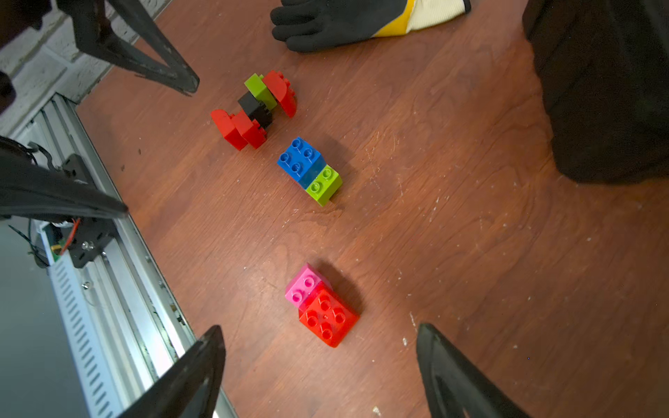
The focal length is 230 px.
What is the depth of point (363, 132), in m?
0.262
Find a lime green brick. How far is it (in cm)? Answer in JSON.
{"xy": [324, 186], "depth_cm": 21.8}
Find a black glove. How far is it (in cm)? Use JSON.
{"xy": [317, 25], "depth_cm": 29.9}
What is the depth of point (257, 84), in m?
0.290
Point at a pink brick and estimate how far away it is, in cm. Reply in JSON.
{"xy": [307, 279], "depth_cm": 20.8}
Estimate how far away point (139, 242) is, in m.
0.320
